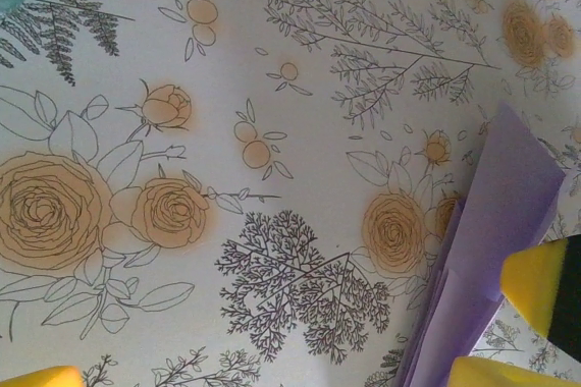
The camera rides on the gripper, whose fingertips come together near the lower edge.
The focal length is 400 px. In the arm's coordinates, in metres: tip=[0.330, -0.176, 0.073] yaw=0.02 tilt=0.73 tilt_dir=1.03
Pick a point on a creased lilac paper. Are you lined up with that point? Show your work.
Creased lilac paper: pixel (505, 217)
Spot straight below the gripper: (197, 351)
Gap right in the image ~ 0.168 m
Gap up in the image ~ 0.062 m
Image right, in the arm's axes = (cos(yaw), sin(yaw)) = (cos(0.02), sin(0.02)) = (1.000, 0.020)
Image up, in the arm's axes = (-sin(yaw), cos(yaw)) = (-0.020, 1.000)
Move = gap right * image right + gap up * image up = 0.168 * (1.000, 0.020) + 0.062 * (-0.020, 1.000) = (0.167, 0.065) m
New position = tip + move = (0.330, -0.176) + (0.167, 0.065) = (0.497, -0.111) m
Length of the move = sqrt(0.167**2 + 0.065**2) = 0.179 m
Lined up (within 0.02 m)? 0.179 >= 0.02, so no
